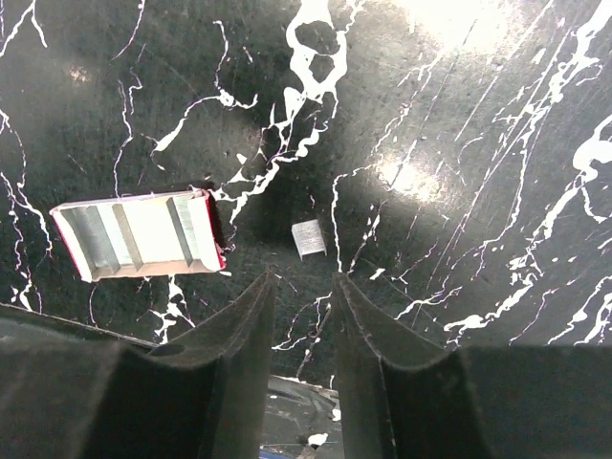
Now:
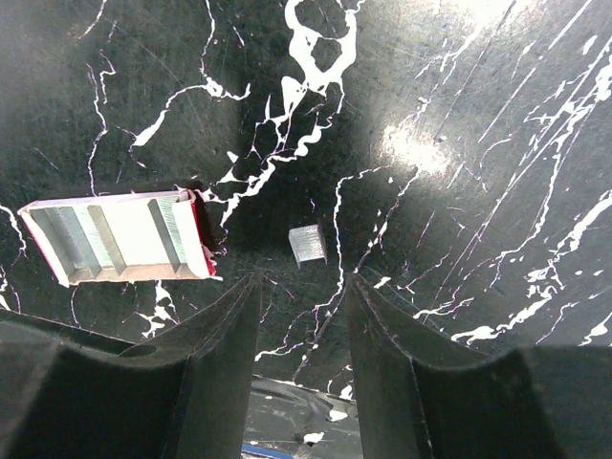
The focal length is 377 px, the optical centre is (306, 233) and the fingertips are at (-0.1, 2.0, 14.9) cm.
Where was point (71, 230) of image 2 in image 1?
[95, 230]
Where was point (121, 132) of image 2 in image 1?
[145, 139]
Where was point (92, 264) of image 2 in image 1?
[112, 262]
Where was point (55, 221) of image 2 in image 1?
[81, 221]
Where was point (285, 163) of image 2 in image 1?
[288, 164]
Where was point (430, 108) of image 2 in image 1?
[412, 112]
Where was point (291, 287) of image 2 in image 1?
[294, 280]
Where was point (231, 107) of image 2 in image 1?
[241, 115]
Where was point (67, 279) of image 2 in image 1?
[90, 275]
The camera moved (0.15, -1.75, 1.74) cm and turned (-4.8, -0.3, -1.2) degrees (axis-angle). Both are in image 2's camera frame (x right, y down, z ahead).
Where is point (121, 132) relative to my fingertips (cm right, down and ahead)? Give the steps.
Same point in image 1: (145, 139)
Lens distortion: small
Corrected for the turn = (145, 139) rotated by (4.8, 0.3, 1.2) degrees = (146, 101)
Shift in y = 101 - 132 = -31 px
Pixels from centre = 101 - 233 = -132 px
Depth = (focal length × move down - pixels from centre × move ahead) / shift = (377 × (-1.75) - (-132) × 1.74) / (-31) = (-659.75 - (-229.68)) / (-31) = -430.07 / (-31) = 13.9 cm
Right of the camera = (x - centre x) × depth / focal length = (121 - 306) × 13.9 / 377 = -6.8 cm
Down from the camera = (y - centre y) × depth / focal length = (132 - 233) × 13.9 / 377 = -3.7 cm
Offset = (right, down, depth) - fingertips = (-6.8, -3.7, 13.9) - (-0.1, 2.0, 14.9) = (-6.7, -5.7, -1.0) cm
Between the fingers? no
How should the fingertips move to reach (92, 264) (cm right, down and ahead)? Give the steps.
Same point in image 1: (112, 262)
Lens distortion: small
Corrected for the turn = (112, 262) rotated by (4.8, 0.3, 1.2) degrees = (115, 226)
Shift in y = 226 - 264 = -38 px
Pixels from centre = 226 - 233 = -7 px
Depth = (focal length × move down - pixels from centre × move ahead) / shift = (377 × (-1.75) - (-7) × 1.74) / (-38) = (-659.75 - (-12.18)) / (-38) = -647.57 / (-38) = 17.0 cm
Right of the camera = (x - centre x) × depth / focal length = (92 - 306) × 17.0 / 377 = -9.6 cm
Down from the camera = (y - centre y) × depth / focal length = (264 - 233) × 17.0 / 377 = 1.4 cm
Offset = (right, down, depth) - fingertips = (-9.6, 1.4, 17.0) - (-0.1, 2.0, 14.9) = (-9.5, -0.6, 2.1) cm
Between the fingers? no
